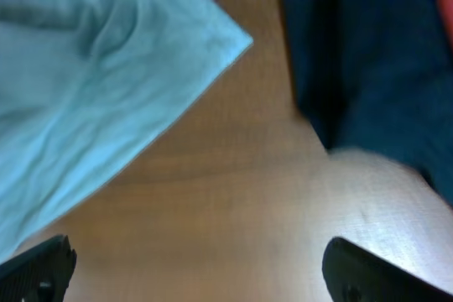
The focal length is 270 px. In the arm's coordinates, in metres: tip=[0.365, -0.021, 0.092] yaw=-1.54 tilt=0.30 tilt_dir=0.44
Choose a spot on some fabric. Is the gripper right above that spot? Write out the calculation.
Fabric: at (69, 76)
Going straight down, the gripper lands at: (216, 176)
Gap right in the picture ≈ -0.108 m
Gap up in the picture ≈ 0.071 m
Picture right, in the arm's axes = (cos(yaw), sin(yaw)) = (cos(-1.54), sin(-1.54)) = (0.031, -1.000)
Picture up, in the arm's axes = (-sin(yaw), cos(yaw)) = (1.000, 0.031)
Move = gap right * picture right + gap up * picture up = -0.108 * (0.031, -1.000) + 0.071 * (1.000, 0.031) = (0.068, 0.110) m
Target = tip + move = (0.365, -0.021) + (0.068, 0.110) = (0.433, 0.089) m
Length of the move = sqrt(0.068^2 + 0.110^2) = 0.129 m
Lined up (within 0.02 m)? 0.129 >= 0.02, so no
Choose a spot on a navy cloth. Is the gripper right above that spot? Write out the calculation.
Navy cloth: at (380, 92)
Going straight down, the gripper lands at: (216, 176)
Gap right in the picture ≈ 0.088 m
Gap up in the picture ≈ 0.057 m
Picture right, in the arm's axes = (cos(yaw), sin(yaw)) = (cos(-1.54), sin(-1.54)) = (0.031, -1.000)
Picture up, in the arm's axes = (-sin(yaw), cos(yaw)) = (1.000, 0.031)
Move = gap right * picture right + gap up * picture up = 0.088 * (0.031, -1.000) + 0.057 * (1.000, 0.031) = (0.060, -0.086) m
Target = tip + move = (0.365, -0.021) + (0.060, -0.086) = (0.425, -0.107) m
Length of the move = sqrt(0.060^2 + (-0.086)^2) = 0.105 m
Lined up (within 0.02 m)? 0.105 >= 0.02, so no
